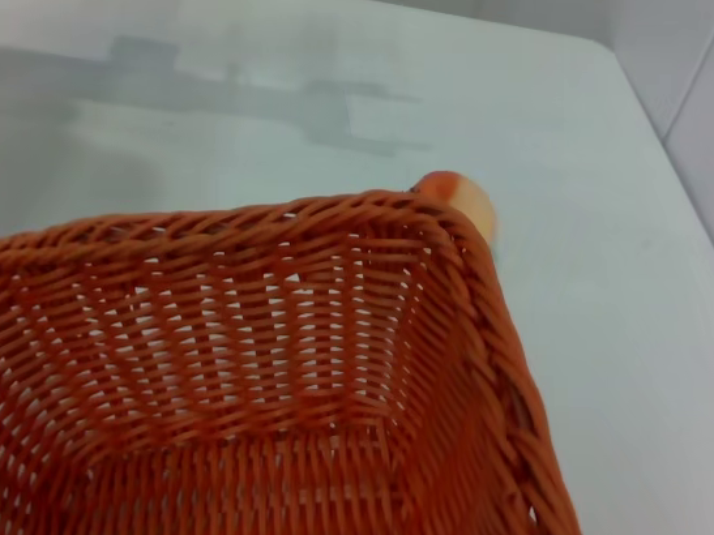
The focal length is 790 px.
Question: Distance of pixel [41, 458] from camera < 20 cm?
Answer: No.

Question: What's the distance from my viewpoint to pixel [644, 366]? Tell me briefly.
Answer: It's roughly 44.9 cm from the lens.

Question: Is pixel [658, 347] out past 20 cm from the camera?
Answer: Yes.

Question: How far does the camera sit from pixel [244, 474]? Tell me briefly.
Answer: 34.8 cm, roughly.

Question: Checking: how far is pixel [307, 411] from my camera right now? Tell me briefly.
Answer: Depth: 36.6 cm.

Question: Would you say pixel [349, 531] lies more than 13 cm from where the camera is?
Answer: Yes.

Question: I'd like the distance from the camera to pixel [317, 458]. Tell me briefly.
Answer: I'd estimate 36.0 cm.

Question: What's the straight distance from pixel [307, 411] over to pixel [244, 474]? Tell me briefly.
Answer: roughly 4.0 cm

